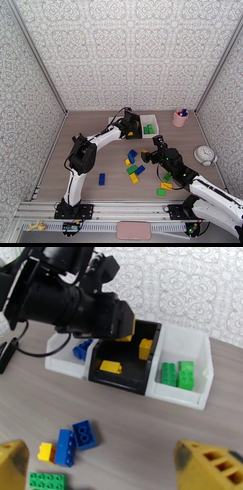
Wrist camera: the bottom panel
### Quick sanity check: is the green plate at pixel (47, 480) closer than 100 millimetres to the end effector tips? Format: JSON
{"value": false}

